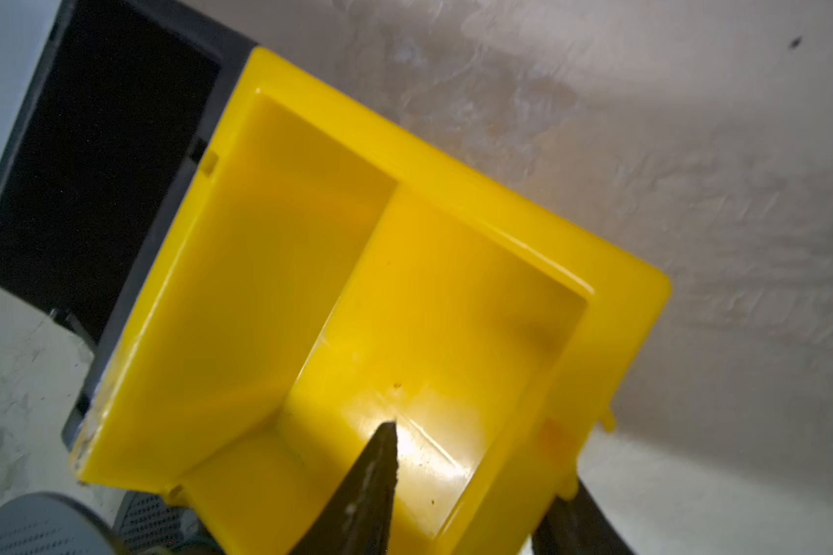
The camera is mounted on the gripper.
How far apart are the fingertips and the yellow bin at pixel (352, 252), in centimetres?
I'd put it at 9.7 cm.
